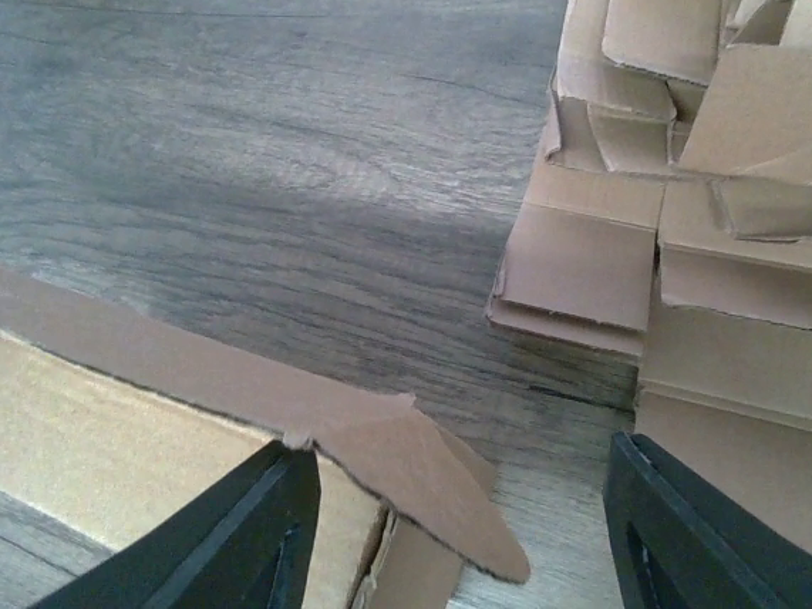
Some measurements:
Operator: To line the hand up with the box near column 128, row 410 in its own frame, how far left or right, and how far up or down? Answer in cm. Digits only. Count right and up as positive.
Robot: -8.5, -2.1
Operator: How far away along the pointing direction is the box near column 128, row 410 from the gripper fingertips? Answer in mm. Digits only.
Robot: 39
